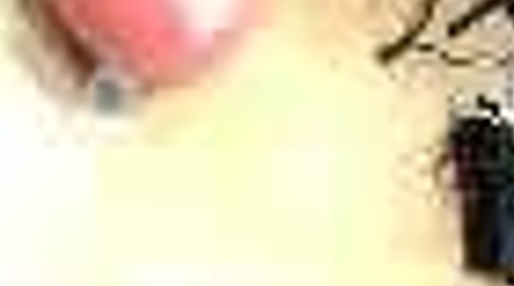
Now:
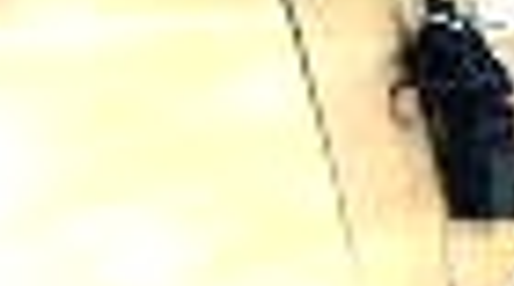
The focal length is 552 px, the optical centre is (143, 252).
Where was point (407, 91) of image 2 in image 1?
[451, 164]
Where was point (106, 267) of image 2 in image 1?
[254, 208]
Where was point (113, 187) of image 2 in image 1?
[266, 161]
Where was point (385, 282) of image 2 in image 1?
out of view
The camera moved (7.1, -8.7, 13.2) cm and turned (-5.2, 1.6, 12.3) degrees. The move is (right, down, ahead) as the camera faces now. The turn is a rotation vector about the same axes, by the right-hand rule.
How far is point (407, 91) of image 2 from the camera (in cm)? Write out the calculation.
Same point in image 1: (451, 164)
Lens distortion: too large to triangulate
Depth by eye ≈ 48.0 cm
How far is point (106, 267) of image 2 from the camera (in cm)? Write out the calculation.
Same point in image 1: (254, 208)
Lens distortion: small
Corrected for the turn = (254, 208) rotated by (5.2, -1.6, -12.3) degrees = (222, 136)
Disparity in y = 136 − 267 = -131 px
Pixels from centre = 136 − 252 = -116 px
Depth = (focal length × move down − pixels from centre × move ahead) / disparity = (552 × (-8.7) − (-116) × 13.2) / (-131) = (-4802.4 − (-1531.2)) / (-131) = -3271.2 / (-131) = 25.0 cm
